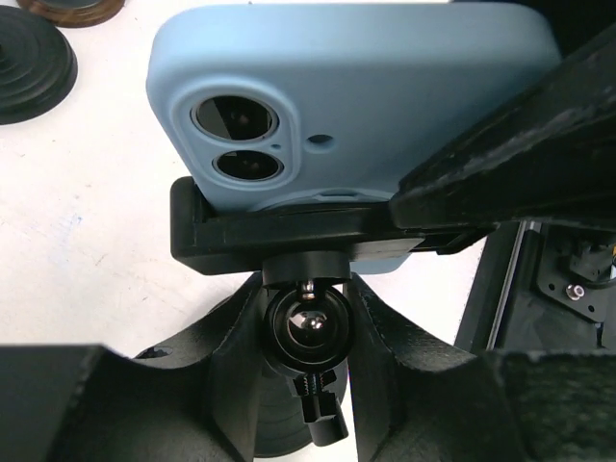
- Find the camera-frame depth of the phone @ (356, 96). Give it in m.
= 0.069
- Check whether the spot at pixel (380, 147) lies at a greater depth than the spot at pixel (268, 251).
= No
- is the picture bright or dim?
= bright, with a washed-out white surface
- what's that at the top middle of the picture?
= a light blue phone
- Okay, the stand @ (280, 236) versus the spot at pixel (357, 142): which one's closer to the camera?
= spot at pixel (357, 142)
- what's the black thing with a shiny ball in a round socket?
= it looks like a ball joint on a black holder.
